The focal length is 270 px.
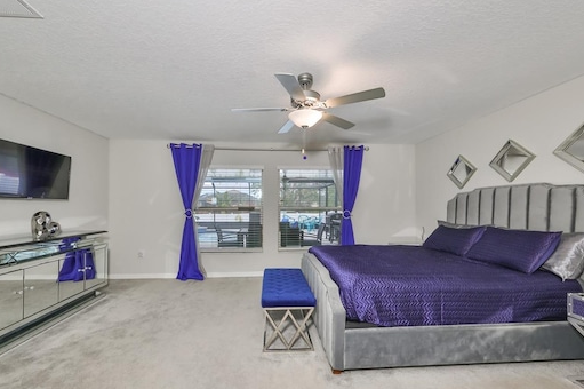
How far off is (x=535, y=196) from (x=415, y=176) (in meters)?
2.31

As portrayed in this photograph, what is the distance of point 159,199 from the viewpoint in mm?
4581

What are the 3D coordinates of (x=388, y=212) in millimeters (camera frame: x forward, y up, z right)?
(5036, -347, 1766)

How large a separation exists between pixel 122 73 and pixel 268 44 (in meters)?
1.38

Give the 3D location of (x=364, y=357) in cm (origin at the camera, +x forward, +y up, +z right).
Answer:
(197, -123, 53)

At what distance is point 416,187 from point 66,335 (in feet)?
17.7

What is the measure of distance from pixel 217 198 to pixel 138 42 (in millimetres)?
3121

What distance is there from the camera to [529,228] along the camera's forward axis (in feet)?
9.22

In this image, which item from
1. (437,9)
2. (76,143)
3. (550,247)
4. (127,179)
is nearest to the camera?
(437,9)

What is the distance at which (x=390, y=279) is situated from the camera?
2.11 metres

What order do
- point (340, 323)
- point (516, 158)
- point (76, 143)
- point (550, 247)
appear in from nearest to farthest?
point (340, 323) → point (550, 247) → point (516, 158) → point (76, 143)

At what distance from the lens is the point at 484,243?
2832 mm

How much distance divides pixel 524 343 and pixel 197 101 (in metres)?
3.68

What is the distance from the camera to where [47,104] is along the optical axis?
9.79ft

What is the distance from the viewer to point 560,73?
2465 millimetres

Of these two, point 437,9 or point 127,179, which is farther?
point 127,179

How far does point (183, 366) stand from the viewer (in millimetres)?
1995

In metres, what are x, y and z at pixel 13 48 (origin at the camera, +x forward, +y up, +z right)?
(1.93, 1.08, -2.09)

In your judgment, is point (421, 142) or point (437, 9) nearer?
point (437, 9)

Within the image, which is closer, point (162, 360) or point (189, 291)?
point (162, 360)

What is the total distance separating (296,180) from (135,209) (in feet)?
9.52

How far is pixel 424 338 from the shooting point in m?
2.03

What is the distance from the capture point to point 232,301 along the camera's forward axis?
341 centimetres
